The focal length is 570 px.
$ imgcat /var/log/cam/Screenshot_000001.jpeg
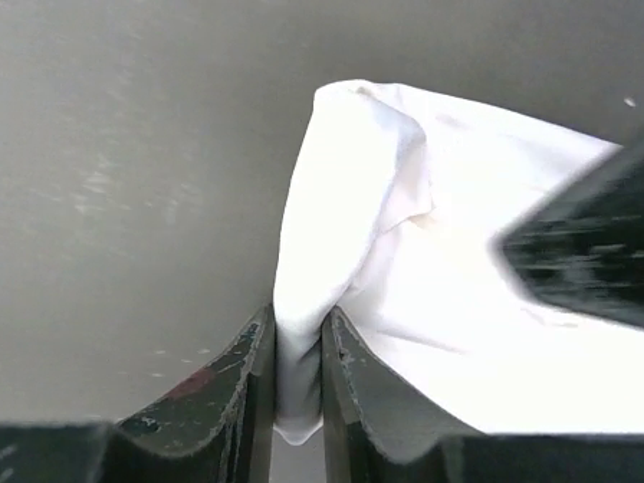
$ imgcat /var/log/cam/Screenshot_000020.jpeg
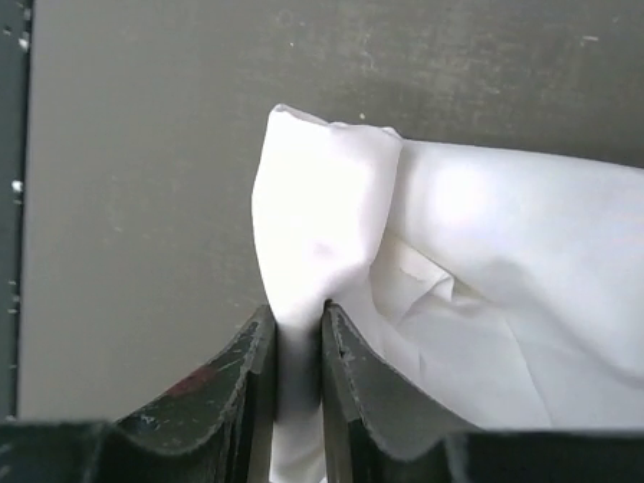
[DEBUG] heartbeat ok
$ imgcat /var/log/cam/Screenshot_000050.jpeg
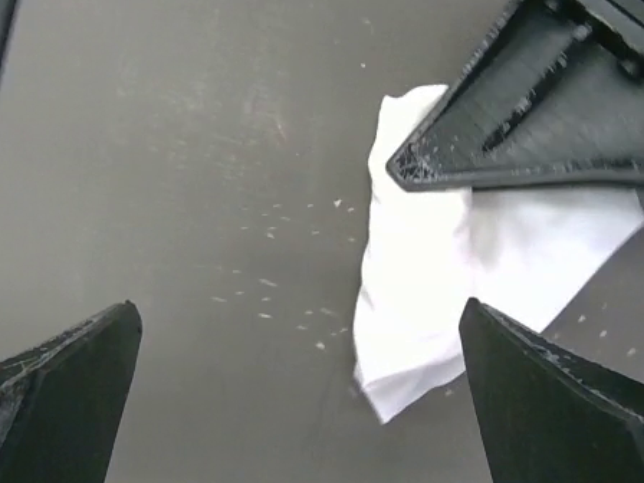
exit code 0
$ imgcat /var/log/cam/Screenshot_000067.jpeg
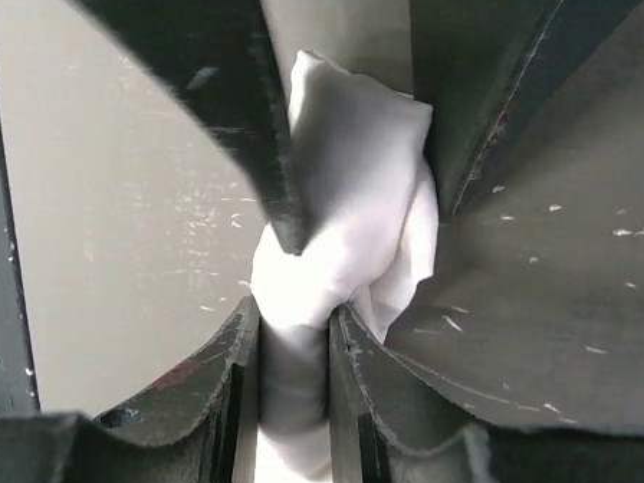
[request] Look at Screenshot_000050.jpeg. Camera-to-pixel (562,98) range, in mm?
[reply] It's about 171 mm away.
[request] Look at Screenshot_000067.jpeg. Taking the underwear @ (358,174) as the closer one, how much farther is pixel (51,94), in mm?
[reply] 79 mm behind.
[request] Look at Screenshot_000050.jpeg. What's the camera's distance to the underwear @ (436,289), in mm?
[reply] That's 215 mm.
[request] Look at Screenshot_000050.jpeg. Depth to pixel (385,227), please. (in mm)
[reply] 215 mm from the camera.
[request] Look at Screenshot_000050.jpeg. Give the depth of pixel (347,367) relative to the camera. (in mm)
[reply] Pixel (347,367) sits about 225 mm away.
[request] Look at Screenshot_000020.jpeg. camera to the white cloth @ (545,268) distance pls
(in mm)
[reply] Somewhere near 126 mm.
